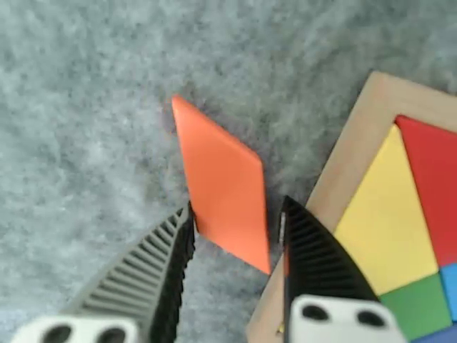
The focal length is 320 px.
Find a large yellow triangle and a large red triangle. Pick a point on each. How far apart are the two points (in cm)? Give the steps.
Large yellow triangle: pixel (381, 229), depth ≈ 11.7 cm
Large red triangle: pixel (430, 146), depth ≈ 10.4 cm
Offset across the image ≈ 3.0 cm
Depth offset = 11.7 − 10.4 = 1.3 cm
Distance = √(offset across the image² + depth offset²) = √(3.0² + 1.3²) = 3.3 cm
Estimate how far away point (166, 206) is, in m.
0.118
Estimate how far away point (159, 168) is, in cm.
11.2
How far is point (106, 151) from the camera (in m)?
0.108
